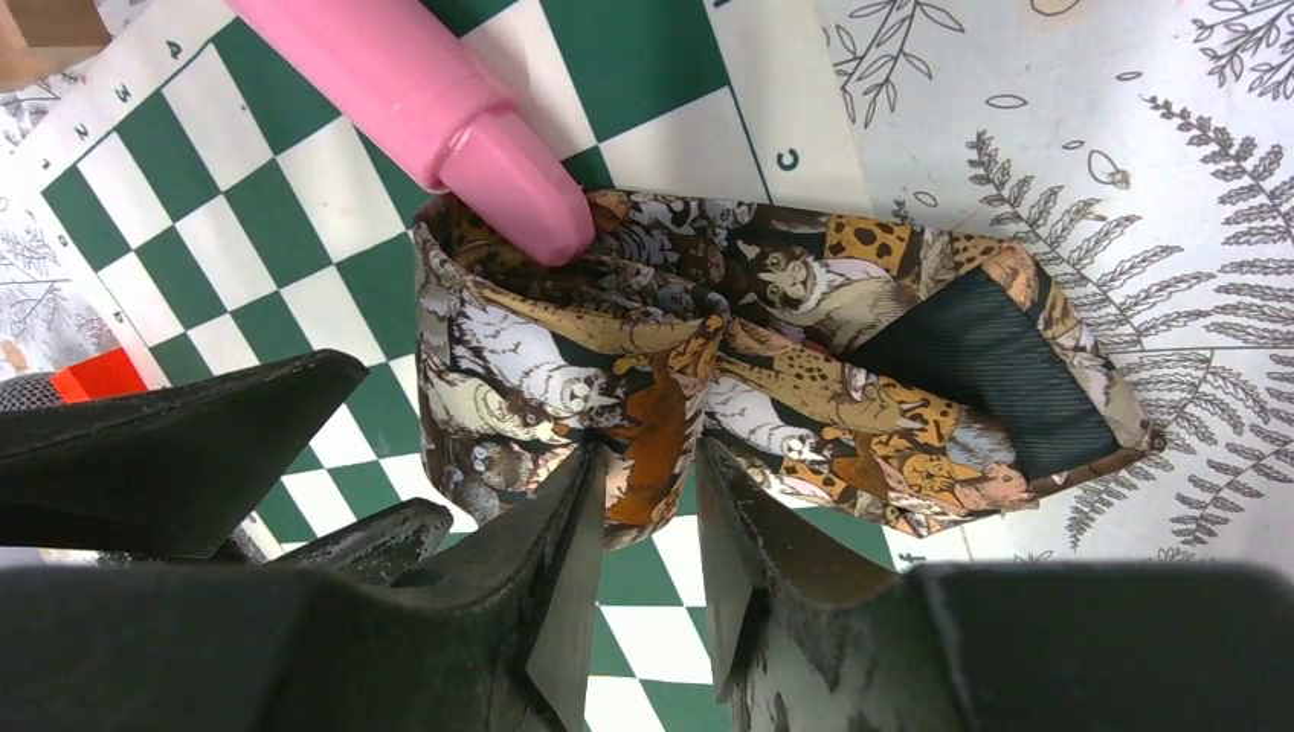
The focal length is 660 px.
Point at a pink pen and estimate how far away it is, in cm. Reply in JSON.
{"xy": [374, 52], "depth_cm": 14.3}
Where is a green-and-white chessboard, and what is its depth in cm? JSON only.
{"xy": [231, 206], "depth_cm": 23.1}
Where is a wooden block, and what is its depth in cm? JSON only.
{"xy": [38, 41], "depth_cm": 20.6}
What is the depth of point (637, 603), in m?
0.24
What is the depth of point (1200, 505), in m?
0.14
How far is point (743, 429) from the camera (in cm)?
17.1
